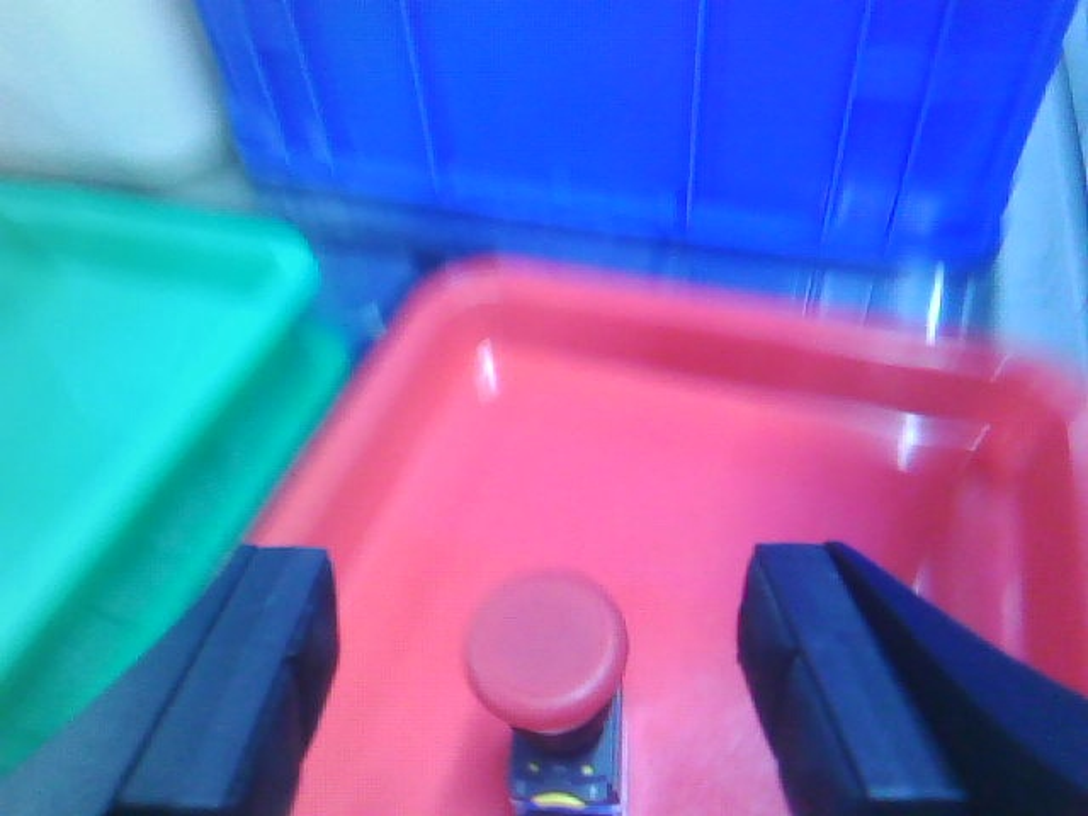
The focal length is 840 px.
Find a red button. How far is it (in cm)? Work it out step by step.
Position in the image: (546, 655)
Opposite edges: (526, 730), (565, 573)
Span in pixels = √((565 − 526)² + (730 − 573)²) = 162 px
Physical span ≈ 3.6 cm
Depth = focal length × physical span / span in pixels = 840 × 3.6 / 162 = 18.7 cm
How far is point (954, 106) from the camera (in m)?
0.339
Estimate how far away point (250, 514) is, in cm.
32.5
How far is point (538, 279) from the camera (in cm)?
35.8
